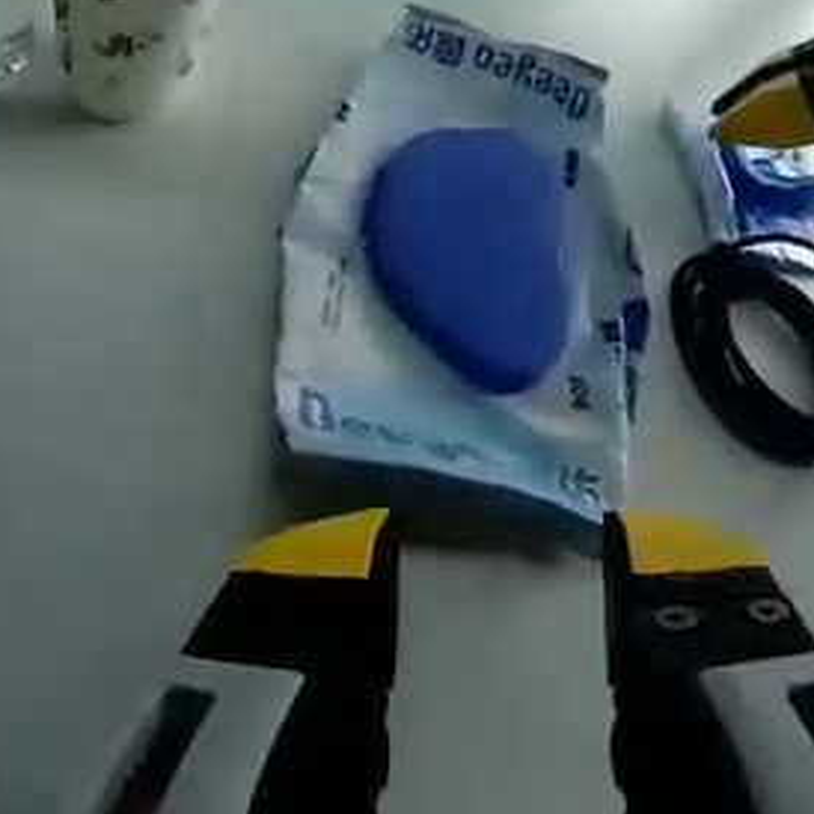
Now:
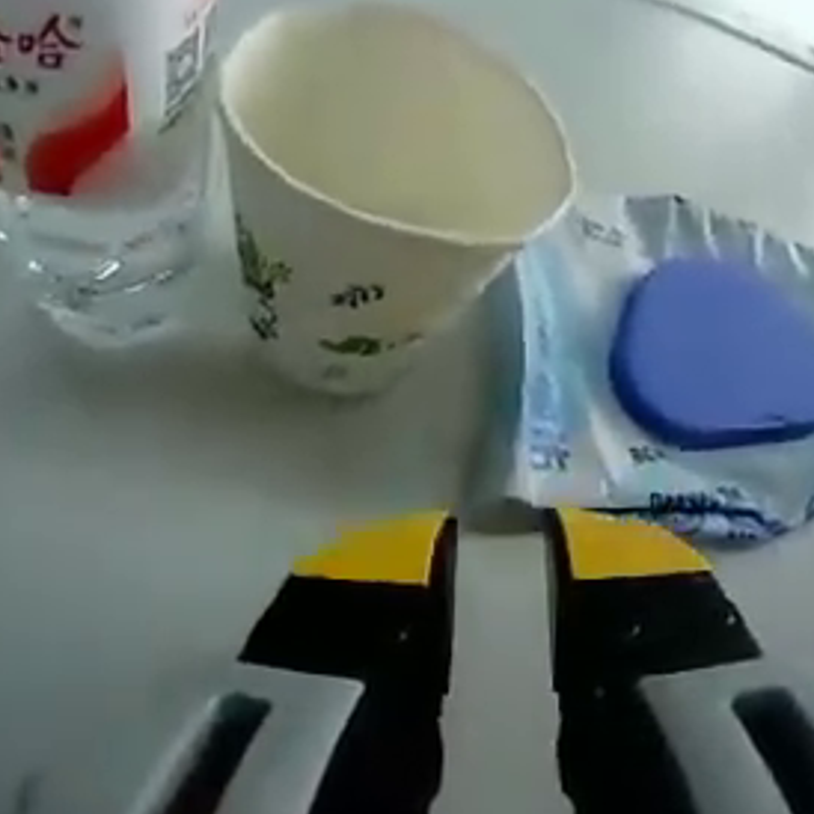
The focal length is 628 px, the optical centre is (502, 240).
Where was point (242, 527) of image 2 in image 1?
[32, 201]
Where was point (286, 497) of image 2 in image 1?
[68, 182]
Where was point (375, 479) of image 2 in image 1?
[136, 172]
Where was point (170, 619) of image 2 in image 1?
out of view
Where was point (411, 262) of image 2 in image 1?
out of view
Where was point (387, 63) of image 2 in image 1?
out of view
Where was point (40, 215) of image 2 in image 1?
out of view
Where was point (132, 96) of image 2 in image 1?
out of view
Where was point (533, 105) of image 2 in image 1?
out of view
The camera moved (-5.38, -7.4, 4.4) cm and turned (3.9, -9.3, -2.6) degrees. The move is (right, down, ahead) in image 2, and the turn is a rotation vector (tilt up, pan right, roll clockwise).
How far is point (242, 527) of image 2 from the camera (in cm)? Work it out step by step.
In image 1: (32, 201)
Lens distortion: too large to triangulate
Estimated depth ~ 12.7 cm
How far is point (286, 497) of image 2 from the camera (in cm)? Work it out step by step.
In image 1: (68, 182)
Lens distortion: too large to triangulate
Estimated depth ~ 13.6 cm
